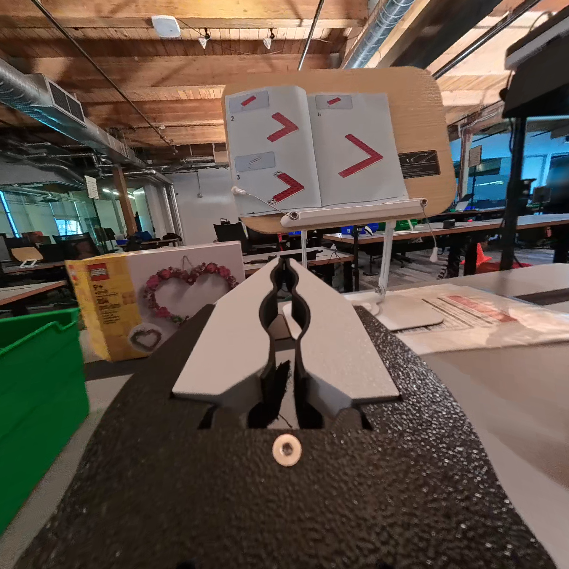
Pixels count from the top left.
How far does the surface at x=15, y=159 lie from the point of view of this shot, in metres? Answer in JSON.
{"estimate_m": 4.913}
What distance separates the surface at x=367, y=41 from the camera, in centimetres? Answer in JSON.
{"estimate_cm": 250.5}
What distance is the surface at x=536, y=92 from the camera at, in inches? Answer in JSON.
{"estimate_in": 15.4}
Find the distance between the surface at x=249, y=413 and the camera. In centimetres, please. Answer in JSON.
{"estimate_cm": 21.1}
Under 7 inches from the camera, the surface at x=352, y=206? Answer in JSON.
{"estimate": false}
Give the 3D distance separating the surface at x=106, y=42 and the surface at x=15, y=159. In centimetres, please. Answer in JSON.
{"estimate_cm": 372.1}
